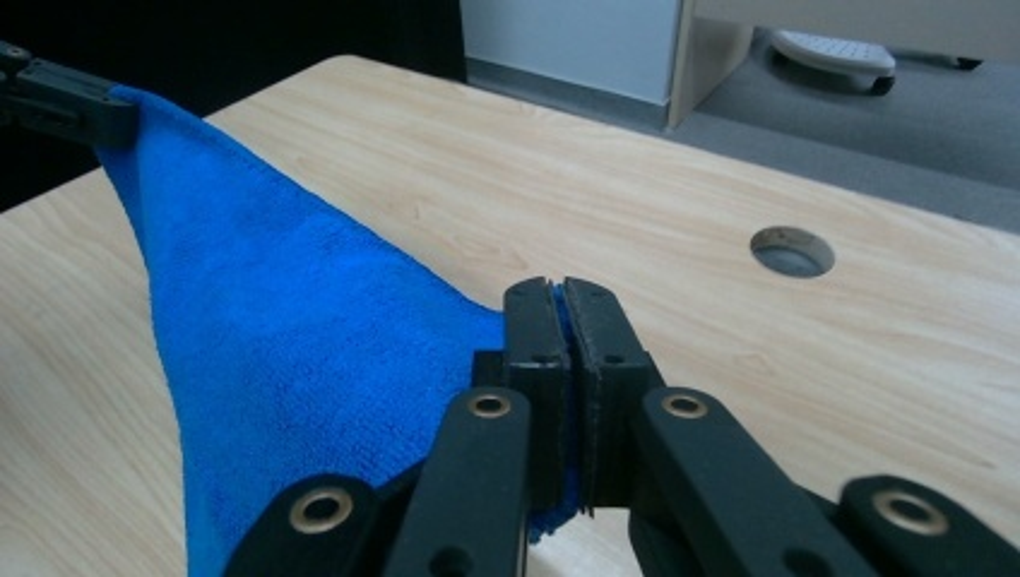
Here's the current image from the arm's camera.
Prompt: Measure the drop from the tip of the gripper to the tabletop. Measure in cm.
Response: 15.0 centimetres

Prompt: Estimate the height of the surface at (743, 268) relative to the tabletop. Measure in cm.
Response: 0.0 centimetres

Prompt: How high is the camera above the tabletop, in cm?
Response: 23.5 centimetres

